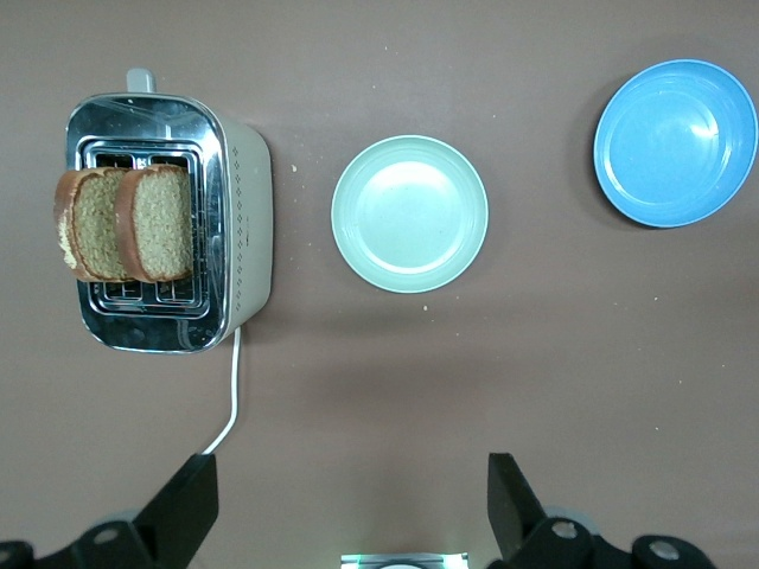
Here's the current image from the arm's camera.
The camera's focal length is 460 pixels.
If the hand sits mid-frame, which side of it, right or left, has less room to spare because of the toaster?
left
Is it false that the toaster sits left of the photo's centre?
no
